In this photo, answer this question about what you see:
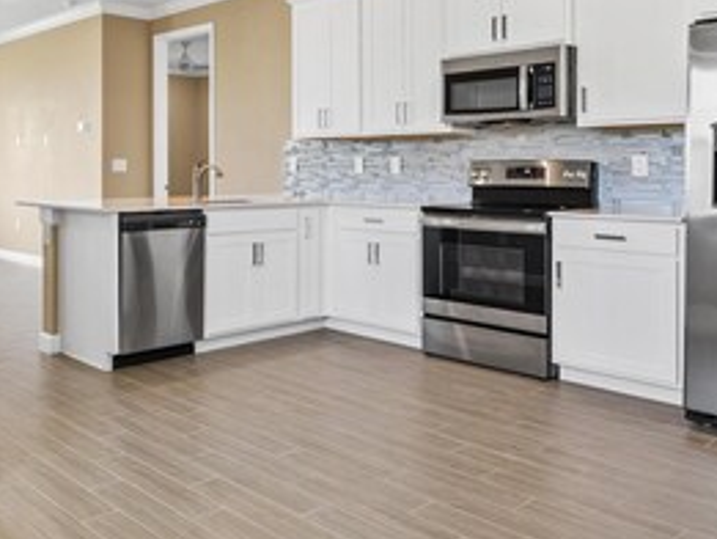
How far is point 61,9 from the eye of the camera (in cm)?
735

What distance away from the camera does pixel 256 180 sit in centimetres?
660

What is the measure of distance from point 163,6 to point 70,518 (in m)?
6.01

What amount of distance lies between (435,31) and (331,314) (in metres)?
2.02

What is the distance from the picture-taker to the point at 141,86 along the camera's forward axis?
7521mm

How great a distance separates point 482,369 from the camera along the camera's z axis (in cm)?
480

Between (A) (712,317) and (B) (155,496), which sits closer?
(B) (155,496)

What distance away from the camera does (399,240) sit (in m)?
5.13

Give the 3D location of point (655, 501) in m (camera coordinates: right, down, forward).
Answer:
(0.95, 0.77, 3.11)

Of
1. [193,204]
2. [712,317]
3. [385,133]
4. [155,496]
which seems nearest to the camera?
[155,496]

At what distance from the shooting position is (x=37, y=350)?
15.1 ft

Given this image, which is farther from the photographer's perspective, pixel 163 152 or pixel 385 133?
pixel 163 152

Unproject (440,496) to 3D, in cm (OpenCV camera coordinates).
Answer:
(24, 77, 298)

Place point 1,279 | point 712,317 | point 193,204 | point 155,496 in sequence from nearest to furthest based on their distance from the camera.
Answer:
1. point 155,496
2. point 712,317
3. point 193,204
4. point 1,279

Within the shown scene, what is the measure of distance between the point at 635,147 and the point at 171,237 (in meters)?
2.64

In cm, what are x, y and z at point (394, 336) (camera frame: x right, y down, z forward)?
(17, 41, 527)

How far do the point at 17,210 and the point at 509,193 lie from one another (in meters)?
6.07

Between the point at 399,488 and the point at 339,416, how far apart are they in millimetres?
790

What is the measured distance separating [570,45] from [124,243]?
2.70m

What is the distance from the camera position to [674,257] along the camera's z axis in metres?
4.17

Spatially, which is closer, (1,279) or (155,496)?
(155,496)

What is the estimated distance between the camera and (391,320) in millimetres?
5229

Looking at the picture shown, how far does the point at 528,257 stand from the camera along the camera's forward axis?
4.62 metres
